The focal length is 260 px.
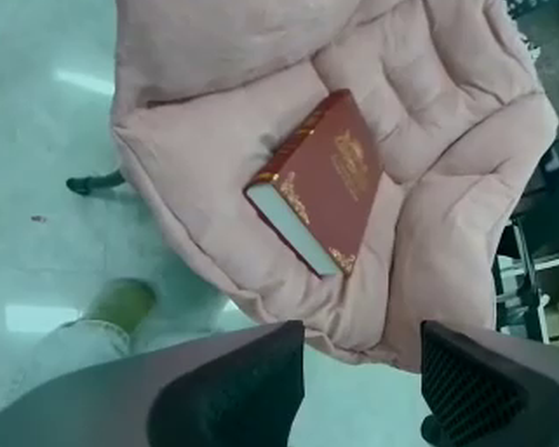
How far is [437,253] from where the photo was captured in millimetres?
334

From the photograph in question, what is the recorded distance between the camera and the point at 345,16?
324 mm

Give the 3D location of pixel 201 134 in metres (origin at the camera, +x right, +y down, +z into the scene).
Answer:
(-0.075, -0.080, 0.242)

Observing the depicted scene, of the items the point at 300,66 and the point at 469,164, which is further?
the point at 469,164

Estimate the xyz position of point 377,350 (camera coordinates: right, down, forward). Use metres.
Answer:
(0.123, 0.177, 0.327)

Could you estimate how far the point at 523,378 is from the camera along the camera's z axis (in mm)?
38

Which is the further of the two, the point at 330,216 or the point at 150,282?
the point at 150,282

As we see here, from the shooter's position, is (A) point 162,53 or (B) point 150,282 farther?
(B) point 150,282

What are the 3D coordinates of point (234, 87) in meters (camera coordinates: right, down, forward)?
(-0.055, -0.144, 0.270)

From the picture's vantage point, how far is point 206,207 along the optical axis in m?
0.253

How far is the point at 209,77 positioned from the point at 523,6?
118.0 centimetres

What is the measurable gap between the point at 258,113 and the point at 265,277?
0.611ft

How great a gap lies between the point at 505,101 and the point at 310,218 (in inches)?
21.85

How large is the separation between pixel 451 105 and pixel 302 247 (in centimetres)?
44.7

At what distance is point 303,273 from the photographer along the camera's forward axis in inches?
13.06

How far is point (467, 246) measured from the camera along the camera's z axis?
0.327 metres

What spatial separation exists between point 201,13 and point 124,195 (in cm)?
52.0

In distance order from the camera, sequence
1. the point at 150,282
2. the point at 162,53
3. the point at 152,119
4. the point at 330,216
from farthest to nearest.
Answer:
the point at 150,282, the point at 330,216, the point at 152,119, the point at 162,53

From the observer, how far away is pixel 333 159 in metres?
0.325

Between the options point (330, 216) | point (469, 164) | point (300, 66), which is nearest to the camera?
point (330, 216)

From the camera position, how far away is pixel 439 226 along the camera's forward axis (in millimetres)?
363

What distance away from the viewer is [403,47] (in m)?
0.401

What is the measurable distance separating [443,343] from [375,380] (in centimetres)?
106.3
